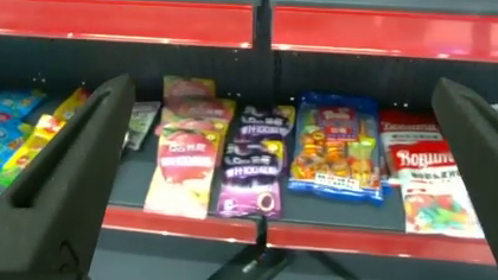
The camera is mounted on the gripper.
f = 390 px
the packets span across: 11.9 centimeters
